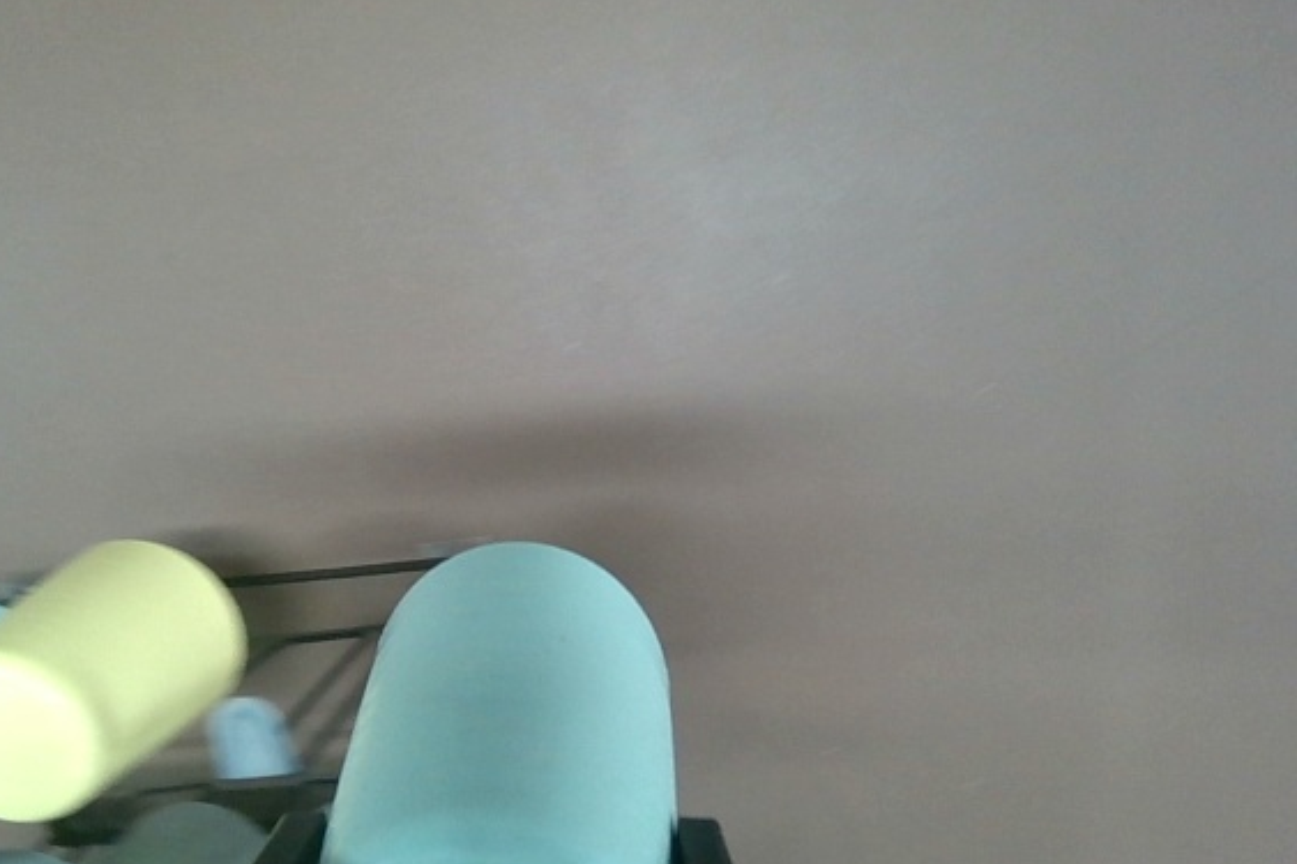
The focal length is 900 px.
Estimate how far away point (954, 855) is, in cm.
42.2
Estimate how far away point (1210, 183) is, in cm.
34.5
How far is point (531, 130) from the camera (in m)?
0.357
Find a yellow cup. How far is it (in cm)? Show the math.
Position in the image: (127, 646)
Edges: (16, 605), (138, 758)
Size in the image = sqrt((138 - 16)**2 + (758 - 605)**2) = 196 px
Actual size ~ 6.1 cm
Distance from the camera = focal length * actual size / size in the image = 900 * 6.1 / 196 = 28.0 cm
